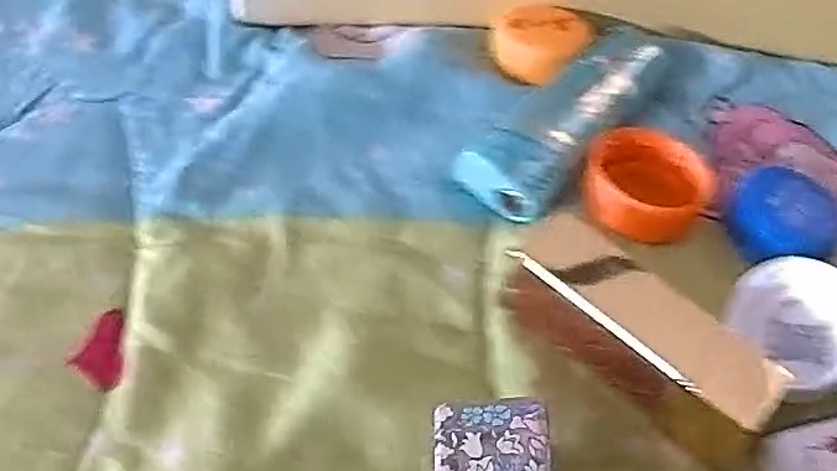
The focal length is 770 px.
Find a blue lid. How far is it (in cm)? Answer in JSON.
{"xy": [778, 210], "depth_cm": 18.0}
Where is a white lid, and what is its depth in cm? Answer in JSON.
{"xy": [799, 310], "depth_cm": 15.9}
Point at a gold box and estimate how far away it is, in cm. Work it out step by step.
Position in the image: (708, 388)
Edge pixels: (517, 243), (762, 428)
Size in the image = sqrt((762 - 517)^2 + (428 - 243)^2) = 307 px
Physical size: about 6.1 cm
Depth = focal length * physical size / size in the image = 770 * 6.1 / 307 = 15.3 cm
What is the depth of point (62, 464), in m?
0.129
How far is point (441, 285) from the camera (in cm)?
16.8
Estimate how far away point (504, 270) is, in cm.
17.3
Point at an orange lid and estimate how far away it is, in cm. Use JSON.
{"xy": [536, 42], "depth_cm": 20.8}
